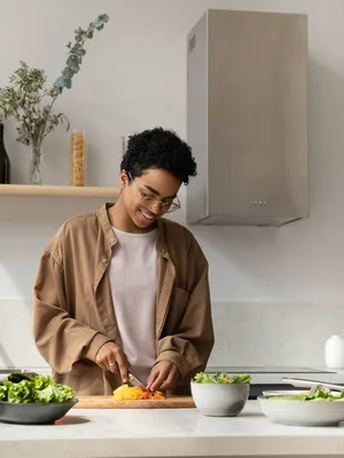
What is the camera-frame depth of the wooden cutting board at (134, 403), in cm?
227.0
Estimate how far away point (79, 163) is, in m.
3.924
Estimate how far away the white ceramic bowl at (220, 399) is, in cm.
201.2
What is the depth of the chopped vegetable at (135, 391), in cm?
230.3
